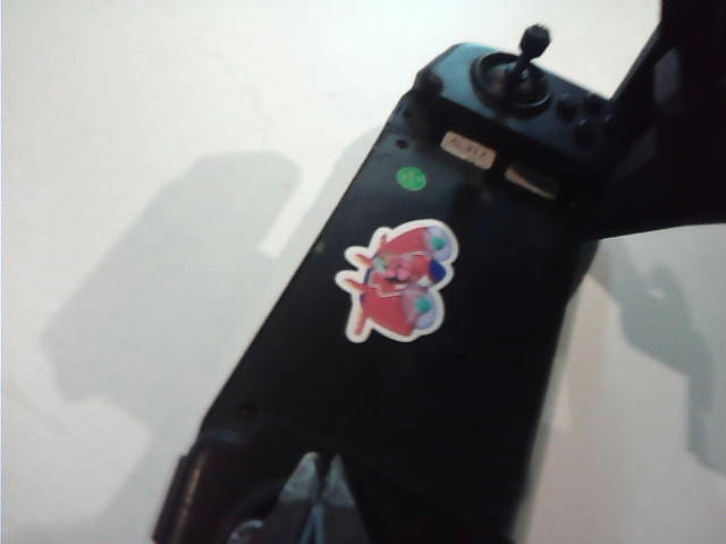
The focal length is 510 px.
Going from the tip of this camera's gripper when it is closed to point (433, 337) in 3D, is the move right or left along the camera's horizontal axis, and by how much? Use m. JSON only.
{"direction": "right", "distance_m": 0.027}

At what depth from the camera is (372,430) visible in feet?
0.427

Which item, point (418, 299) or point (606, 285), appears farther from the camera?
point (606, 285)

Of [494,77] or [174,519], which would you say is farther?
[494,77]

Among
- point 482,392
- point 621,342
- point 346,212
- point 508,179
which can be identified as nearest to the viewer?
point 482,392

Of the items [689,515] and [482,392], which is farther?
[689,515]

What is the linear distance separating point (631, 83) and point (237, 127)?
0.149m

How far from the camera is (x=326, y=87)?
0.713ft

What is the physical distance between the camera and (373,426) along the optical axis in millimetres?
131

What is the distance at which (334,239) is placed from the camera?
6.23 inches

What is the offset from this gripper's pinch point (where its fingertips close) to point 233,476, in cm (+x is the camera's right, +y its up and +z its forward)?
(-2.1, -0.6, 1.7)

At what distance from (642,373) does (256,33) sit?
0.699ft

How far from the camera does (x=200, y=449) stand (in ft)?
0.371

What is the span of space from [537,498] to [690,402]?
0.289ft

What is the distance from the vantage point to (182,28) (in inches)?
8.09

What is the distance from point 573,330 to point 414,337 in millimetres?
93

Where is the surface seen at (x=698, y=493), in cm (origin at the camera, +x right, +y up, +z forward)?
(12.5, -8.5, 19.8)

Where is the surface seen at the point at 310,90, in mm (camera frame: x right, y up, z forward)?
(-26, 76, 214)

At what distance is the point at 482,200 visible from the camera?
18.0cm

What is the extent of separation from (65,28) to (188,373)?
0.451 ft

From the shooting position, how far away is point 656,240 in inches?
9.73

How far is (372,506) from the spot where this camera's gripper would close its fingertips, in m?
0.031

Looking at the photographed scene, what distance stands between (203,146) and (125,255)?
0.164 feet

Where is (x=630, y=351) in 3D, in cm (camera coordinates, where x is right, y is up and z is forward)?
(10.7, -3.3, 21.4)

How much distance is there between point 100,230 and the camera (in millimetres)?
163

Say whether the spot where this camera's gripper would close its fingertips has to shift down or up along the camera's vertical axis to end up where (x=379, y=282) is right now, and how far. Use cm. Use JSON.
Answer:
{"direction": "up", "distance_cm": 3.5}

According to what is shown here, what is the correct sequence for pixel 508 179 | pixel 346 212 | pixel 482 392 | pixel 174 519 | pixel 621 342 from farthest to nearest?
pixel 621 342, pixel 508 179, pixel 346 212, pixel 482 392, pixel 174 519
